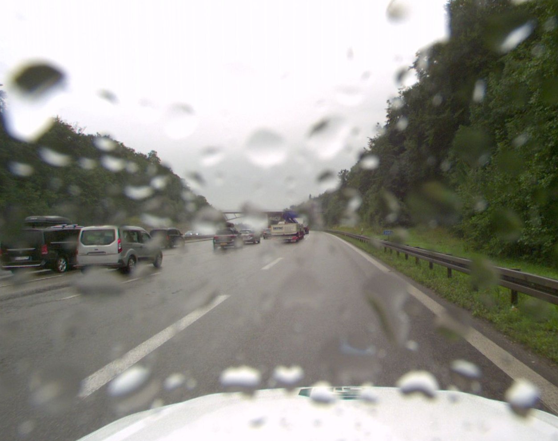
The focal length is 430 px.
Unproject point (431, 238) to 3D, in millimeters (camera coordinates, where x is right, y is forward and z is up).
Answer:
(14694, 39631, -1717)

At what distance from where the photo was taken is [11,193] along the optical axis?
260 feet

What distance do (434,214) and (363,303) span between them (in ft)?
164

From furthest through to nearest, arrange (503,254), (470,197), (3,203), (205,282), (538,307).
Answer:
(3,203), (470,197), (503,254), (205,282), (538,307)

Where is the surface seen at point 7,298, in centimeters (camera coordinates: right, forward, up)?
(-648, 1130, -187)

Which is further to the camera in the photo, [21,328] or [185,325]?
[21,328]

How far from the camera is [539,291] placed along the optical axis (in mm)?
5424

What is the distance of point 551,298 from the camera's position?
16.6 feet

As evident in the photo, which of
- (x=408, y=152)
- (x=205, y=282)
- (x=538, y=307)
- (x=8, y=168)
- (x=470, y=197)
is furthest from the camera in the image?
(x=8, y=168)

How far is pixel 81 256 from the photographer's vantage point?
15.9 metres

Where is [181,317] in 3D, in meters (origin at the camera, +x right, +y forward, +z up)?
(-1.61, 7.63, -1.65)

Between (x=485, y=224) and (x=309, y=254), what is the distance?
9.30m

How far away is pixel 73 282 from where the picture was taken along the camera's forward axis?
15.6 meters

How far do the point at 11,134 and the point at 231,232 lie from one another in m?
70.5

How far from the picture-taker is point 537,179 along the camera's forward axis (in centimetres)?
1400

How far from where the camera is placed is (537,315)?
6.05m

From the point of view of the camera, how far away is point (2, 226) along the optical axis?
7578 centimetres

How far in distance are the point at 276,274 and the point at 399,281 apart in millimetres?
4257

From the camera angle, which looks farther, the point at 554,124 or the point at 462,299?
the point at 554,124

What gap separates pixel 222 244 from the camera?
33404 mm

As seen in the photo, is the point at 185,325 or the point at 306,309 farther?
the point at 306,309

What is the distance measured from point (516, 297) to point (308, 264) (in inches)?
417

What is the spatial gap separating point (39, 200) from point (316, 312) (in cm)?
8994
